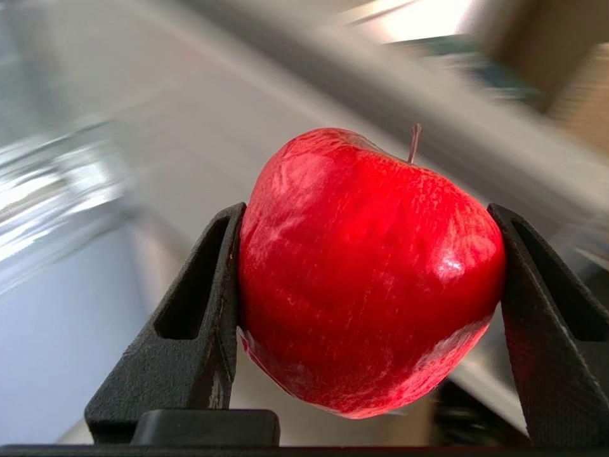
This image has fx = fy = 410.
From the camera, how far is the surface at (40, 430)? (Unit: centimetres)
=> Its depth is about 95.0 centimeters.
Determine the distance from the surface at (138, 27) to the surface at (90, 72). (Unit: centimetres)
=> Just about 13.0 centimeters.
So how far away from us is the surface at (78, 159) in this picture? (Unit: centimetres)
=> Roughly 64.2 centimeters from the viewpoint.
